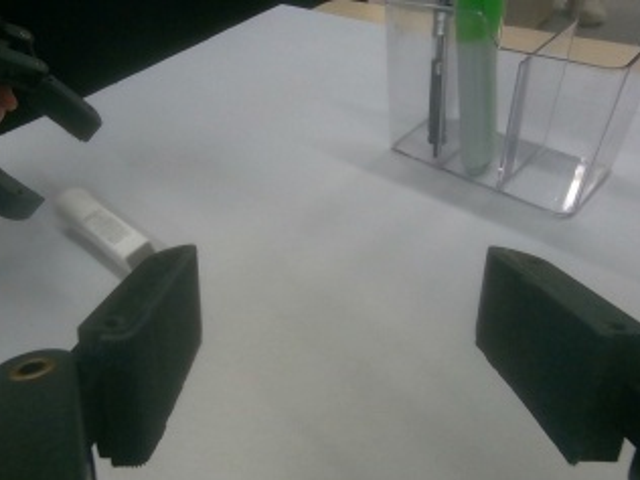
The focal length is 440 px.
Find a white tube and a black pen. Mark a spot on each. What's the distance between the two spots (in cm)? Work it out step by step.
White tube: at (102, 227), depth ~ 27.0 cm
Black pen: at (438, 69), depth ~ 24.7 cm
Offset in the image plane ~ 21.8 cm
Depth offset = 27.0 - 24.7 = 2.3 cm
Distance = sqrt(offset in the image plane**2 + depth offset**2) = sqrt(21.8**2 + 2.3**2) = 21.9 cm
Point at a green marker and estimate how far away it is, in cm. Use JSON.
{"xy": [476, 84], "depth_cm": 23.3}
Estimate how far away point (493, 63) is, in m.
0.22
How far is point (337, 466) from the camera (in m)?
0.17
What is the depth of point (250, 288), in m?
0.24
